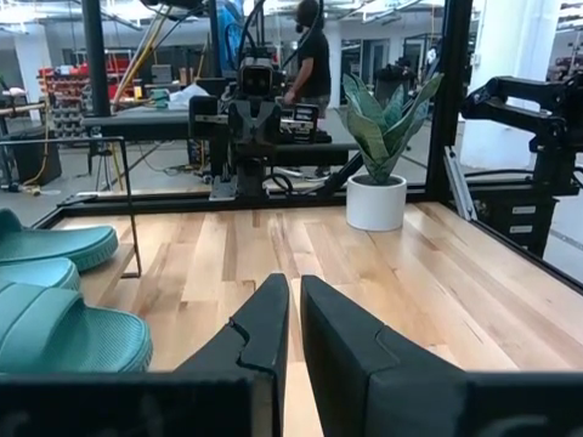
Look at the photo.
> The point at <358, 225> is how far from the point at <491, 238> (metres)? Just the number.
0.194
> camera to the point at <530, 403> distance pls
(Unit: metres) Just the number.
0.037
> What's the extra depth of the point at <360, 188> beyond the point at <210, 307> (metres)? Just the number.
0.212
> Checking: how far is the point at <358, 225> from my camera right now (metres)? Just the number.
0.661
> Which one is farther, camera-wise: the point at <445, 253> or the point at <215, 355>?
point at <445, 253>
> depth from camera for the point at <491, 238>
(Unit: metres) Just the number.
0.608
